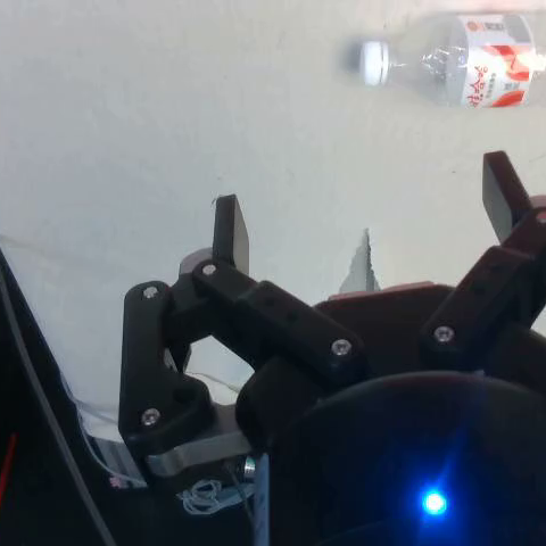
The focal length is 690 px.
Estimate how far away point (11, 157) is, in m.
0.63
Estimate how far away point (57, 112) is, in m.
0.60
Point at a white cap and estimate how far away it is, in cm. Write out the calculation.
Pixel: (373, 51)
Edges: (374, 41), (374, 84)
Size in the image = 84 - 41 = 43 px
True size ≈ 3.1 cm
Depth = focal length · true size / size in the image = 690 · 3.1 / 43 = 49.7 cm
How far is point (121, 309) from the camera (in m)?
0.78
